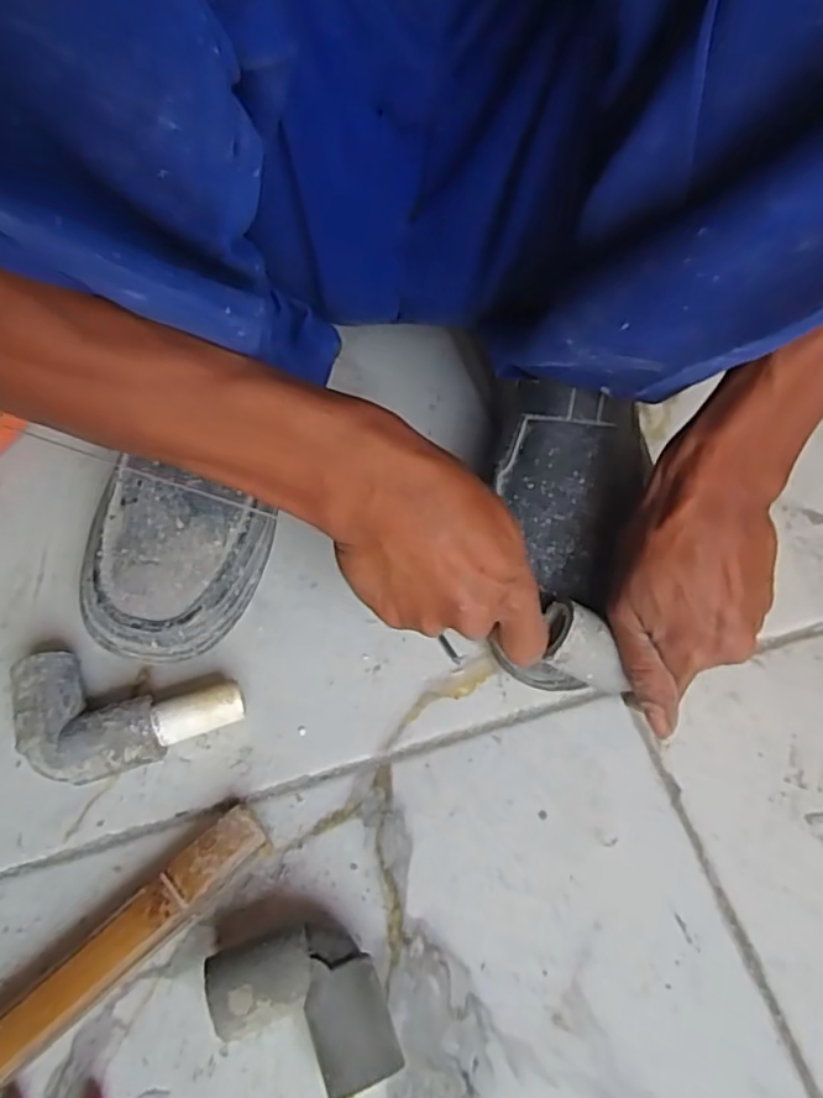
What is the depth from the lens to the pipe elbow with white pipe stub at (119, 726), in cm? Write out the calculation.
Edges: (11, 675), (243, 718)
Physical span across the view ~ 11.9 cm
Span in pixels = sqrt((243 - 11)**2 + (718 - 675)**2) = 236 px
Focal length ~ 710 px
Depth = focal length * physical span / span in pixels = 710 * 11.9 / 236 = 35.8 cm
